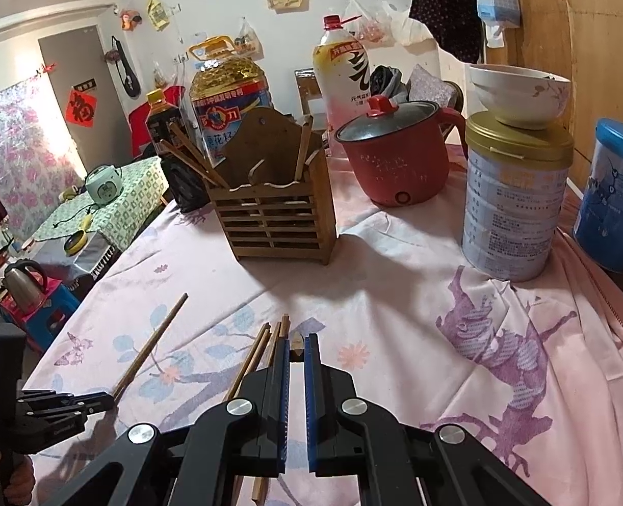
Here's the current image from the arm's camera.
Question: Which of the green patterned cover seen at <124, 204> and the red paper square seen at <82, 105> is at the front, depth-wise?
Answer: The green patterned cover

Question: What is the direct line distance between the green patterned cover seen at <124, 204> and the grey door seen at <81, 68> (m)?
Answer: 1.873 meters

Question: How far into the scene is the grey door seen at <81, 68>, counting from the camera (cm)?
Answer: 195.3 centimeters

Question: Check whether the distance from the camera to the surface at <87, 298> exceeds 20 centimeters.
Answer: Yes

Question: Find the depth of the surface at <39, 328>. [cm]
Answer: 97.7 centimeters

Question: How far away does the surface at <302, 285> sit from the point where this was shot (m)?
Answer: 0.385 meters

